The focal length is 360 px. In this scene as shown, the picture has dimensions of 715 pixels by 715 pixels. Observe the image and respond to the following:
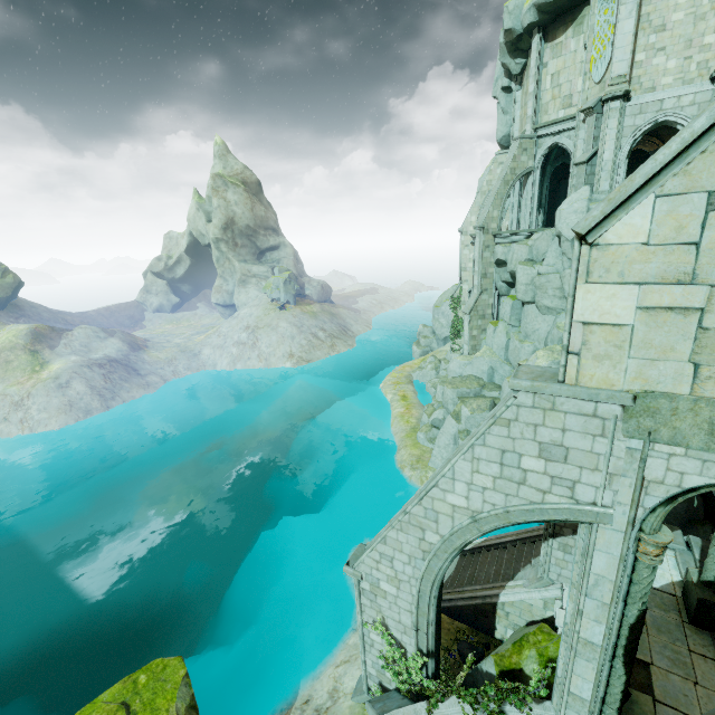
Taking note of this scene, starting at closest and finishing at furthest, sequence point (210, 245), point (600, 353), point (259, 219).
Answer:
point (600, 353) → point (259, 219) → point (210, 245)

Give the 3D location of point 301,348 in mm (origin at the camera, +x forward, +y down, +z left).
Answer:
(49531, -1316, 7817)

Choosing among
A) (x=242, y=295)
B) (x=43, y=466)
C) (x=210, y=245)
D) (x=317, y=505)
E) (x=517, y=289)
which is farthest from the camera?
(x=210, y=245)

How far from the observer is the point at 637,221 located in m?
4.54

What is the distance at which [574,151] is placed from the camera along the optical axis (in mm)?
20625

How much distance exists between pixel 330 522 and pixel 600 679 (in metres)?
15.8

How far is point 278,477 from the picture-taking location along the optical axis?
30.7 m

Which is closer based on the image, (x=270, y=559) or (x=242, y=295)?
(x=270, y=559)

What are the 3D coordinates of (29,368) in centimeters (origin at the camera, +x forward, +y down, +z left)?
(3819, 113, 3503)

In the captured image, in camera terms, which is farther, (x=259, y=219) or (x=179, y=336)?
(x=259, y=219)

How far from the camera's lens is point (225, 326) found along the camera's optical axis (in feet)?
174

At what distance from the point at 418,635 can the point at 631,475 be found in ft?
22.1

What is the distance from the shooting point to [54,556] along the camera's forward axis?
88.0ft

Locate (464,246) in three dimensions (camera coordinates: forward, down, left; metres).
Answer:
(34.09, -10.60, -10.17)

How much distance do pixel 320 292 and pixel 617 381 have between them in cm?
5943

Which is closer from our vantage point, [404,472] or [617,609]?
[617,609]

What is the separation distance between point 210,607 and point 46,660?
9.33 metres

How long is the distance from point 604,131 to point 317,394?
35916 mm

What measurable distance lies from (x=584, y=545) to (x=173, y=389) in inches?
1807

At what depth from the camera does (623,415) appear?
521 centimetres

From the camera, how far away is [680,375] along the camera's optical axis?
4.77m

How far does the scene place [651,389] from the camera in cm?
498

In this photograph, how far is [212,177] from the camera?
190ft
